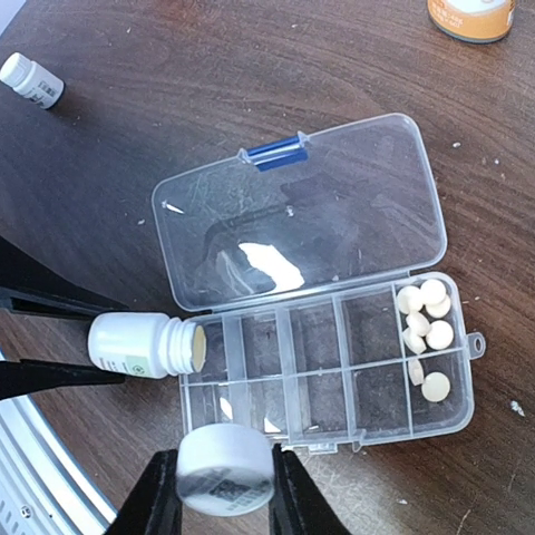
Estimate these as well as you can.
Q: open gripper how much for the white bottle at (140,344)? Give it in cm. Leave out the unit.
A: 2.7
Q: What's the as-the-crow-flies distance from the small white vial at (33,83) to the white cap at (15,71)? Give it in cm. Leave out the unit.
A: 2.1
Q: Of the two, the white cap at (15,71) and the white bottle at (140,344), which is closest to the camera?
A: white bottle
